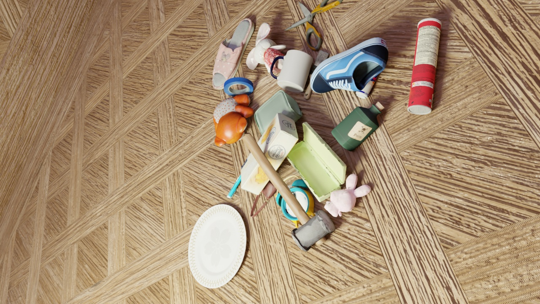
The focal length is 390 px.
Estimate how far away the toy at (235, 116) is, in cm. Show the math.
Endpoints: (233, 96), (233, 143)
Real span ≈ 14.7 cm
Span in pixels = 143 − 96 = 47 px
Depth = focal length × real span / span in pixels = 390 × 14.7 / 47 = 122.0 cm
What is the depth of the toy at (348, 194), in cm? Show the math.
Endpoints: (333, 217), (366, 184)
Real span ≈ 10.8 cm
Span in pixels = √((366 − 333)² + (217 − 184)²) = 47 px
Depth = focal length × real span / span in pixels = 390 × 10.8 / 47 = 89.6 cm
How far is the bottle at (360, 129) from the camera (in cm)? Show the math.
Endpoints: (339, 144), (381, 104)
Real span ≈ 13.9 cm
Span in pixels = √((381 − 339)² + (144 − 104)²) = 58 px
Depth = focal length × real span / span in pixels = 390 × 13.9 / 58 = 93.5 cm
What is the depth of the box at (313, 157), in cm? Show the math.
Endpoints: (302, 124), (345, 181)
Real span ≈ 18.1 cm
Span in pixels = √((345 − 302)² + (181 − 124)²) = 71 px
Depth = focal length × real span / span in pixels = 390 × 18.1 / 71 = 99.4 cm
